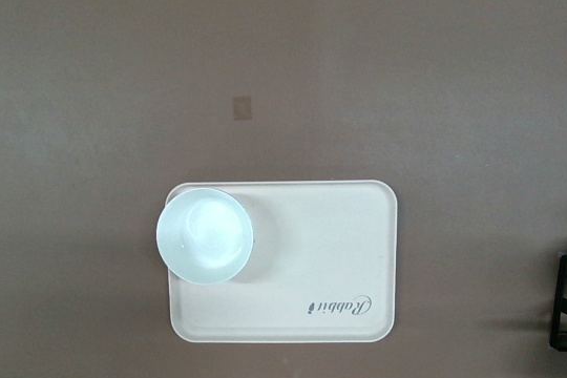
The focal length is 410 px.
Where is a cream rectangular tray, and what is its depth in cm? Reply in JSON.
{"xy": [315, 281], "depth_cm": 55.4}
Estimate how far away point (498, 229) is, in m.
0.54
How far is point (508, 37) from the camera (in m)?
0.50
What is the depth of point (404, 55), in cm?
51.2
